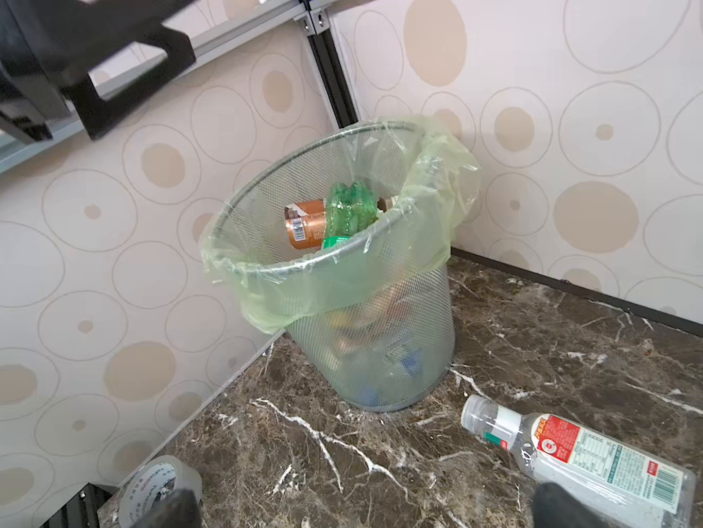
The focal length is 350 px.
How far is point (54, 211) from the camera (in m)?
0.451
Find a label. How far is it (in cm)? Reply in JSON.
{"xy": [618, 465], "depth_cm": 31.4}
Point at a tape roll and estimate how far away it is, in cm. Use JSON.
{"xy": [165, 475], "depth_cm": 50.8}
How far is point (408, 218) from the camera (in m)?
0.296
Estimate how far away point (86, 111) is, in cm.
19.6
